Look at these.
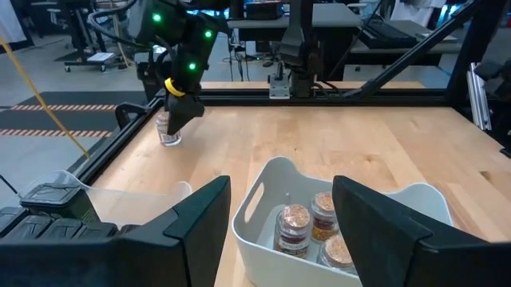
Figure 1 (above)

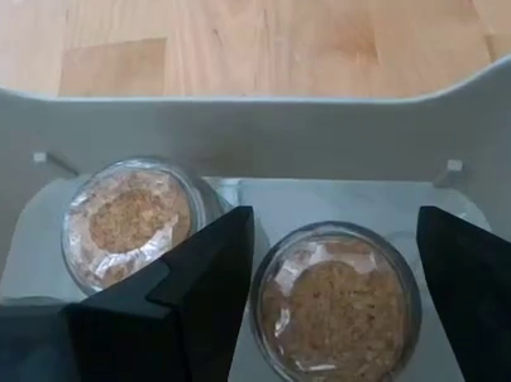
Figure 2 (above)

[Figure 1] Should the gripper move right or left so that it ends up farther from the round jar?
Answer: right
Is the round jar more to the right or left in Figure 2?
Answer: right
